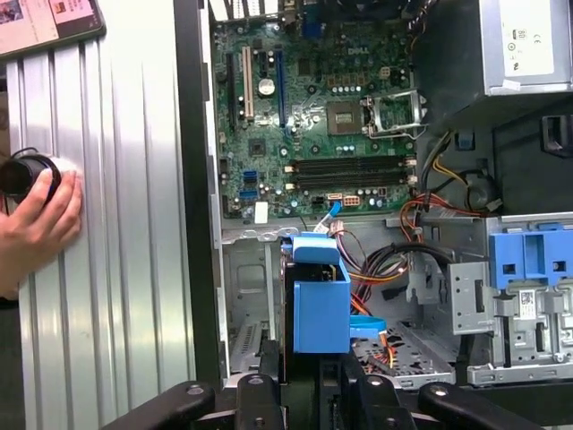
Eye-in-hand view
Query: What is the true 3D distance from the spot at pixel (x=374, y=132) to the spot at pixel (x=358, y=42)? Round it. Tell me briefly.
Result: My estimate is 11 cm.
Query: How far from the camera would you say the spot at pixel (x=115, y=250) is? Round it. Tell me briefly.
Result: Looks like 45 cm.
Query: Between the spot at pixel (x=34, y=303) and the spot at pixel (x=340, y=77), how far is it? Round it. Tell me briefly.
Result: My estimate is 49 cm.
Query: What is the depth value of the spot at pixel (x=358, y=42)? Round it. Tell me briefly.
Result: 44 cm.
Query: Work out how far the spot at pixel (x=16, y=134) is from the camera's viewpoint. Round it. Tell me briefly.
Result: Maybe 45 cm.
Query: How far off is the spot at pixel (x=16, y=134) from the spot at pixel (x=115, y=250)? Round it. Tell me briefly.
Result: It comes to 20 cm.
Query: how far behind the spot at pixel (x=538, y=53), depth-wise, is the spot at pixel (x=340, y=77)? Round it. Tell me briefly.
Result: The spot at pixel (x=340, y=77) is 14 cm farther back.
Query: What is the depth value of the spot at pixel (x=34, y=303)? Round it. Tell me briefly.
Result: 45 cm.
